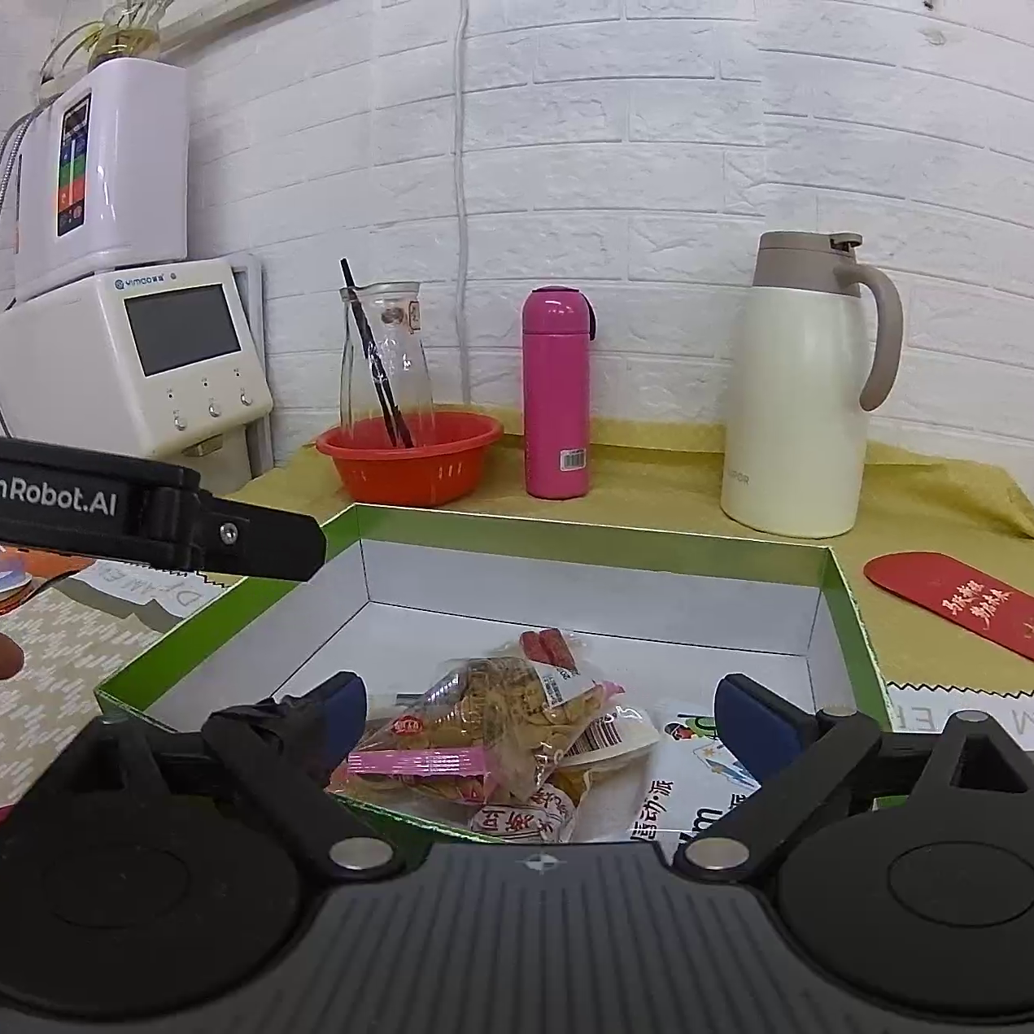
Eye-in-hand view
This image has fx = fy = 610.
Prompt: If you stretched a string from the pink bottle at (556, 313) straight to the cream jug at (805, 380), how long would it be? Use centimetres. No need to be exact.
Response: ~23 centimetres

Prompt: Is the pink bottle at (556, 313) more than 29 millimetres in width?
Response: Yes

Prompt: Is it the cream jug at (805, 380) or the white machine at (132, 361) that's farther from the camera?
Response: The white machine

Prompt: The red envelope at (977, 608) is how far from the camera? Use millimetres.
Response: ~356 millimetres

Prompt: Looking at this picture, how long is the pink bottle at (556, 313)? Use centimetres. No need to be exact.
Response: ~20 centimetres

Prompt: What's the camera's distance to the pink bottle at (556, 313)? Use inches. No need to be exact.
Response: ~21 inches

